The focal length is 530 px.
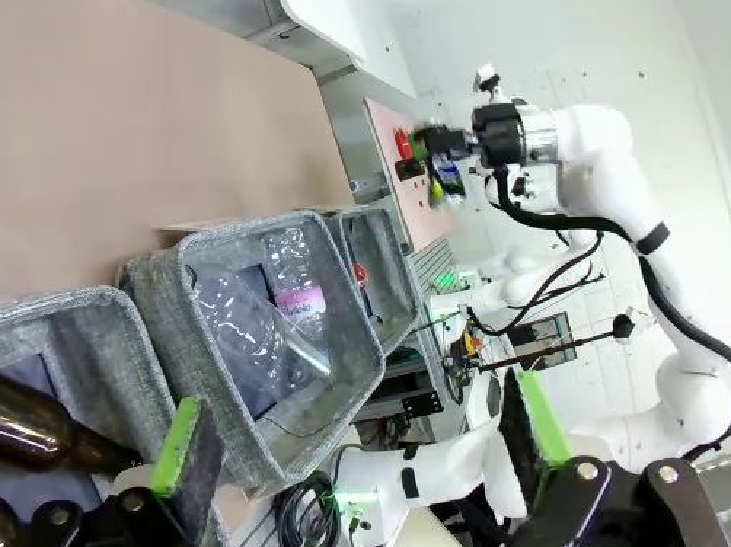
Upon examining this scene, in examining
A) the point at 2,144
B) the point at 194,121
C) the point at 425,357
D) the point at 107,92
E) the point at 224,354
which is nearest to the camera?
the point at 2,144

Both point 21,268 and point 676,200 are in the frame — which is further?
point 676,200

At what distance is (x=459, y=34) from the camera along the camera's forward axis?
3331 mm

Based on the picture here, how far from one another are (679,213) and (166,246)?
3.551m

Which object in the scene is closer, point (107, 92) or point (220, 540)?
point (220, 540)

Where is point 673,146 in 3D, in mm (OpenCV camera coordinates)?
(2080, -834, 3065)

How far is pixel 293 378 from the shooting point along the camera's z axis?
2.126ft

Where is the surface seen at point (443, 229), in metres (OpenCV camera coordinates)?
(0.388, -0.219, 2.600)

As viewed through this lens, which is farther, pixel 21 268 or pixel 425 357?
pixel 425 357

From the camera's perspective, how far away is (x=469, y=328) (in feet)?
7.791

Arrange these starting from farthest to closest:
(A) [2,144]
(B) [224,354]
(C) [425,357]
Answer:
(C) [425,357] → (B) [224,354] → (A) [2,144]

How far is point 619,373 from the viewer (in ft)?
11.537

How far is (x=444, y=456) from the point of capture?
88.2 cm

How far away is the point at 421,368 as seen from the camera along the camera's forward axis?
86.21 inches

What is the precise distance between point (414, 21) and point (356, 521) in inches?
131.82

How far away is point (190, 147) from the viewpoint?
1.889 feet

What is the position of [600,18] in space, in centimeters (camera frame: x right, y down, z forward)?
(160.7, -169.8, 302.8)

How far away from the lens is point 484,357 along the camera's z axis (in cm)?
280.0

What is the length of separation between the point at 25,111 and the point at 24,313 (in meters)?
0.208

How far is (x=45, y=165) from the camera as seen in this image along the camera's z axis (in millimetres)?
370

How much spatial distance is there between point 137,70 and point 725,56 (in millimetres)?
3337

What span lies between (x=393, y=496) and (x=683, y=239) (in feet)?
10.461

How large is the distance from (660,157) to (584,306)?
3.732ft
